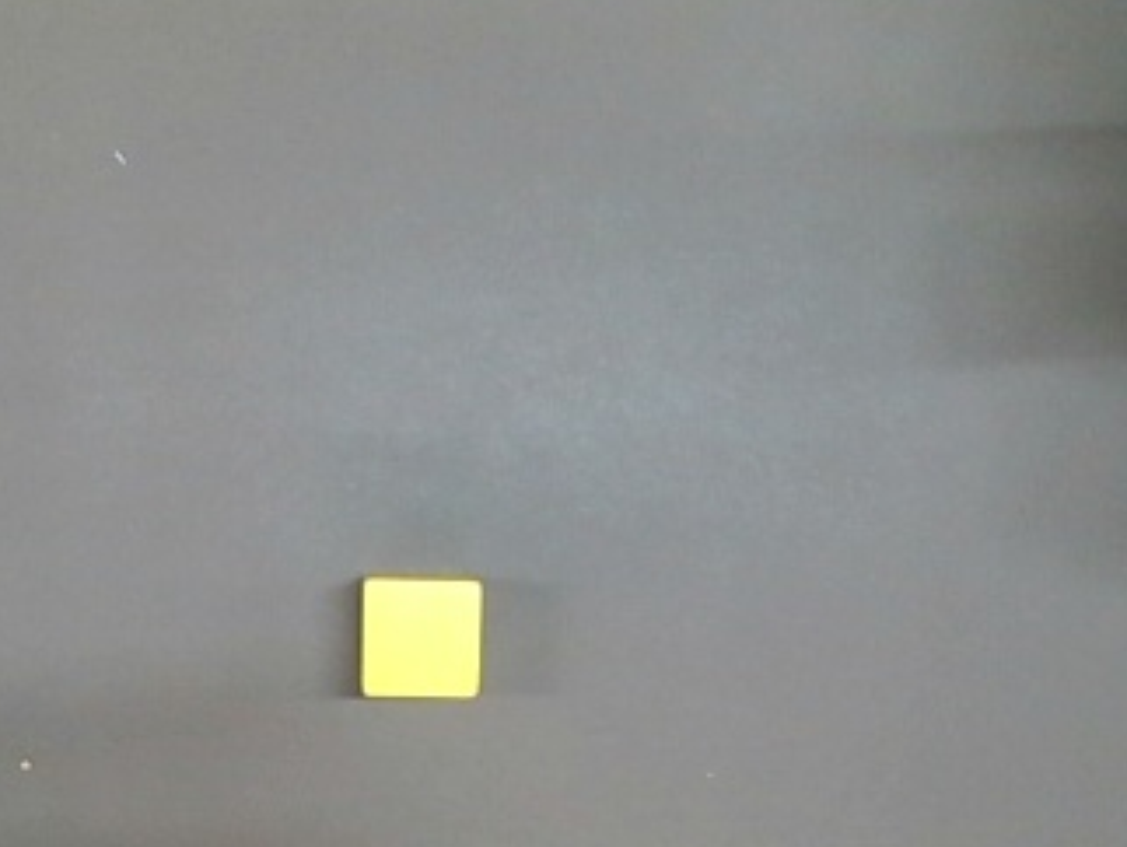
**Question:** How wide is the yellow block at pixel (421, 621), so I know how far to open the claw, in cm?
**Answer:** About 5.0 cm.

